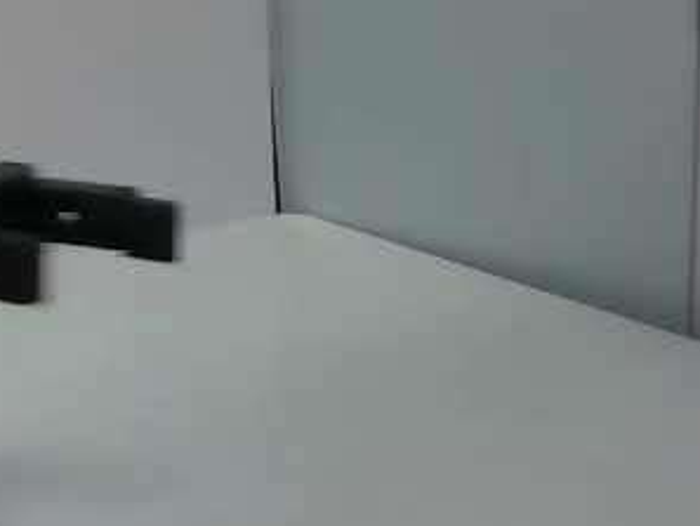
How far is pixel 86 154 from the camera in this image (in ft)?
3.174

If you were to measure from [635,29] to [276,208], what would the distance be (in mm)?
376

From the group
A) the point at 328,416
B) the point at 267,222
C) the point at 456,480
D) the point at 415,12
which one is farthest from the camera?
the point at 267,222

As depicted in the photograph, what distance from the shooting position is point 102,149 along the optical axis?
3.192 feet

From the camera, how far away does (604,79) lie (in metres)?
0.778

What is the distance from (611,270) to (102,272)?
32.7 centimetres

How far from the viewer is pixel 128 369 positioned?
0.726 metres

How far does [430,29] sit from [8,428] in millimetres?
385

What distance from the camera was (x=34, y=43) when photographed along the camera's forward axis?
930 mm

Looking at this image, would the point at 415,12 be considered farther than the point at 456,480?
Yes

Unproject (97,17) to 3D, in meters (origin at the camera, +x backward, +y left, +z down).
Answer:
(-0.950, 0.167, -0.162)

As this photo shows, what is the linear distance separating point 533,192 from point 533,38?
0.290 feet

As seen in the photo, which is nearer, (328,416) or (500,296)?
(328,416)

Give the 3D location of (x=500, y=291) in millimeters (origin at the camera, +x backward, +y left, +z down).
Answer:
(-849, -89, 17)

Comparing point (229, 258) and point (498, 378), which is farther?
point (229, 258)

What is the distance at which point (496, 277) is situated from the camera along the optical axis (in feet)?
2.881

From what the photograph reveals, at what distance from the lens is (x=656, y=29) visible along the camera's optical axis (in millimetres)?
744

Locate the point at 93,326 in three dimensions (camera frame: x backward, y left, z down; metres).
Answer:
(-0.802, 0.145, 0.036)

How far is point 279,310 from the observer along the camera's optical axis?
2.702ft

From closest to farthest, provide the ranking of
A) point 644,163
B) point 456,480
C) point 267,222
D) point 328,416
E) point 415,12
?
1. point 456,480
2. point 328,416
3. point 644,163
4. point 415,12
5. point 267,222

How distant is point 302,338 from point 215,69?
1.002 feet

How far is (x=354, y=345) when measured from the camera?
29.76 inches

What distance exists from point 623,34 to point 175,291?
0.997ft
